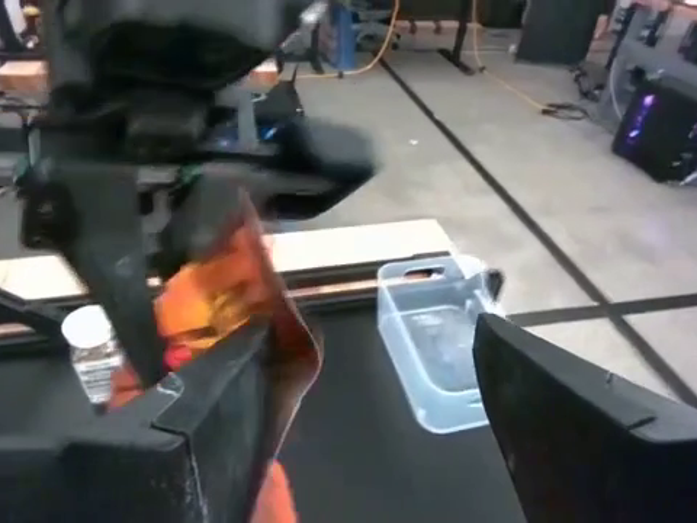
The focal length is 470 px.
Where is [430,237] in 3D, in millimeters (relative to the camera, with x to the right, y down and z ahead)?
(134, -39, 781)

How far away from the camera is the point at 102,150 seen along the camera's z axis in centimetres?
14.5

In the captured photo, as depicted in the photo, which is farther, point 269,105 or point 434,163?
point 434,163

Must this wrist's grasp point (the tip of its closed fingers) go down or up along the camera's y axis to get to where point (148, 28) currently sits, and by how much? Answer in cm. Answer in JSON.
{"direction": "up", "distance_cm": 8.1}

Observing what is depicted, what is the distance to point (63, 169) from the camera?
0.129 m

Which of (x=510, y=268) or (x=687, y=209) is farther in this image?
(x=687, y=209)

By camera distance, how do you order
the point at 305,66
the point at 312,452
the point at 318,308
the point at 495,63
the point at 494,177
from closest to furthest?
1. the point at 312,452
2. the point at 318,308
3. the point at 494,177
4. the point at 305,66
5. the point at 495,63

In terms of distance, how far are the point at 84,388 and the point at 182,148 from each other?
409mm

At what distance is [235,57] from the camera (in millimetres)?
142

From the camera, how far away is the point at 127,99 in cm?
14.5

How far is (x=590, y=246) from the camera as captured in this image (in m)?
2.300

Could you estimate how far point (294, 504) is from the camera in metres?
0.431

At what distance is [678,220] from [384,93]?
2.272 meters

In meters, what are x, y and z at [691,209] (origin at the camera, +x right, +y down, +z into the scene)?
(1.922, -0.288, 2.651)

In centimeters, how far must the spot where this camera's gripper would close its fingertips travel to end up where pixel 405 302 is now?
52.6

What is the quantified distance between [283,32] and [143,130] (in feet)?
0.176

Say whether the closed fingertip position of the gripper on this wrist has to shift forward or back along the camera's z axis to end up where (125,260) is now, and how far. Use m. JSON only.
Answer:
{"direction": "forward", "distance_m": 0.032}

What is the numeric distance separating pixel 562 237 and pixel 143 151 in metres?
2.458

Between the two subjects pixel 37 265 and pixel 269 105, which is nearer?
pixel 37 265

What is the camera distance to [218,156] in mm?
174

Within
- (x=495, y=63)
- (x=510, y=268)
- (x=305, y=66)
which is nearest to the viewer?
(x=510, y=268)

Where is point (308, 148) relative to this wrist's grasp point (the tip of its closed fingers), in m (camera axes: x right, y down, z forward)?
(-0.024, -0.061, 0.070)

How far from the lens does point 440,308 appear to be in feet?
2.112

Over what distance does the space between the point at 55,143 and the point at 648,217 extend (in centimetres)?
297.5

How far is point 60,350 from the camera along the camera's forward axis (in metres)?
0.547

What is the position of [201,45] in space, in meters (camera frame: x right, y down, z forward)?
(-0.043, -0.062, 0.135)

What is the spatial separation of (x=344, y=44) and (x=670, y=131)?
102.14 inches
